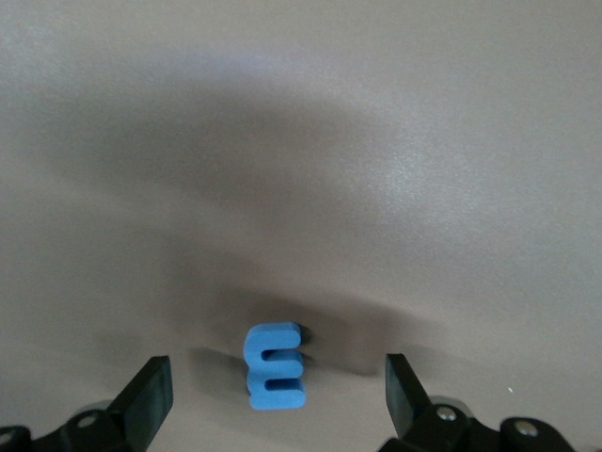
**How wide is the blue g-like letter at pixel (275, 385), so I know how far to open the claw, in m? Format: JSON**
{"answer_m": 0.022}

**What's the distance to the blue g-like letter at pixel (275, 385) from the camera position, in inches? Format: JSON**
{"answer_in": 6.1}

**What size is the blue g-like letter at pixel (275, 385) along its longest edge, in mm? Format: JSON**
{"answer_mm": 38}

